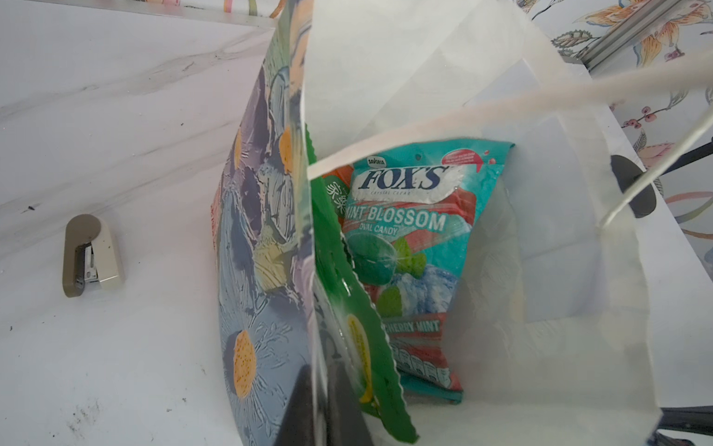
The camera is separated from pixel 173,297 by 0.29 m.
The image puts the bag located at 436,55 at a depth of 0.18 m.
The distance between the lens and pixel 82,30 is 0.34 m.
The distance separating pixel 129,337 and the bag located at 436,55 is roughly 0.32 m.
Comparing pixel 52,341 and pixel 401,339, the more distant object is pixel 52,341.
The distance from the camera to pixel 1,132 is 0.27 m.
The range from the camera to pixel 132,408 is 0.25 m.
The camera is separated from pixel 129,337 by 0.27 m.
